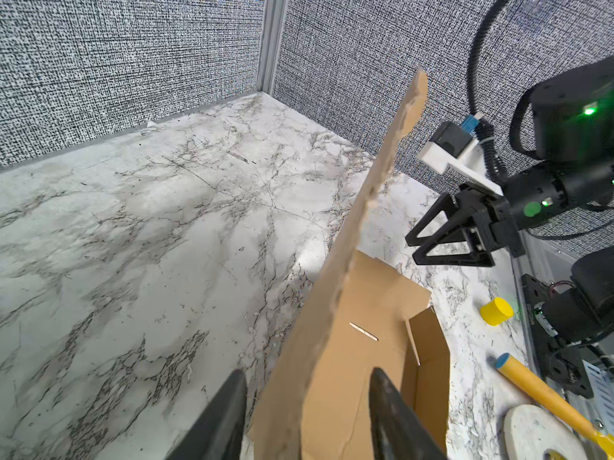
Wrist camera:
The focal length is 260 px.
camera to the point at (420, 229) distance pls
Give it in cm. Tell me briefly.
The distance from the camera to the point at (420, 229) is 35.5 cm.
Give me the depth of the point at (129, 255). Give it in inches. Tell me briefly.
The point at (129, 255) lies at roughly 11.5 in from the camera.
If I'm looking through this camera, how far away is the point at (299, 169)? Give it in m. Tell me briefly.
From the lens, the point at (299, 169) is about 0.516 m away.
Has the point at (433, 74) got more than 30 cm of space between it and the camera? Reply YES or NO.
YES
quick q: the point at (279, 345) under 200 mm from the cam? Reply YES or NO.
NO
